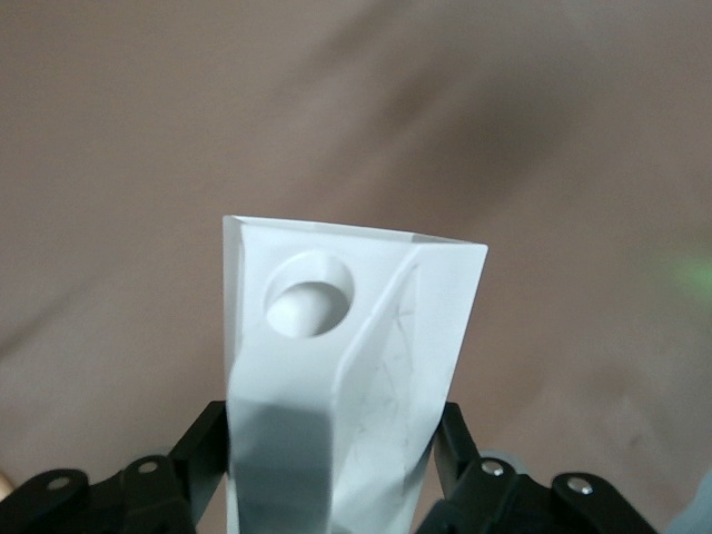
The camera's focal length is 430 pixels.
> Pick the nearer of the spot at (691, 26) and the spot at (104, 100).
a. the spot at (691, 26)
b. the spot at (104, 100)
b.
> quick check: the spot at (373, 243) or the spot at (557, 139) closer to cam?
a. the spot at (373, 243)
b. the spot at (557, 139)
a.
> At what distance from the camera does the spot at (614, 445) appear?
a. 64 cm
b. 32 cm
a.
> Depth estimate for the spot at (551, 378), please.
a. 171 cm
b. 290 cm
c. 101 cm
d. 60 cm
d.
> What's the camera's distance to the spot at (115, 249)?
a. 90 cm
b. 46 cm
b.
